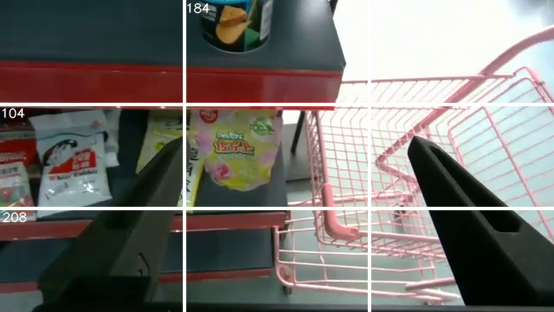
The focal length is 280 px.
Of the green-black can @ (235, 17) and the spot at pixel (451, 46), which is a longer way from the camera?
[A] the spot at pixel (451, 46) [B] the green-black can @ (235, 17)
A
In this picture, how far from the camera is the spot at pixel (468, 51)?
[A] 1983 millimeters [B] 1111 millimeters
A
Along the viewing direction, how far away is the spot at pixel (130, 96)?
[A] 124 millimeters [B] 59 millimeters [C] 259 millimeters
C
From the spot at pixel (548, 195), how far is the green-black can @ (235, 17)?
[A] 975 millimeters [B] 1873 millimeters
B
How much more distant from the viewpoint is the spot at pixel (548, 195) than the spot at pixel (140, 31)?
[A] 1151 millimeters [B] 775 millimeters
A
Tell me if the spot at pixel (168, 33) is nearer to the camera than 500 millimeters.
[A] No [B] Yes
B
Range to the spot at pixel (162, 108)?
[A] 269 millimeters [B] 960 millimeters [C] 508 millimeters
A
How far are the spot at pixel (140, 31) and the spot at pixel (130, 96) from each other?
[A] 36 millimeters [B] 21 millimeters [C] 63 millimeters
C
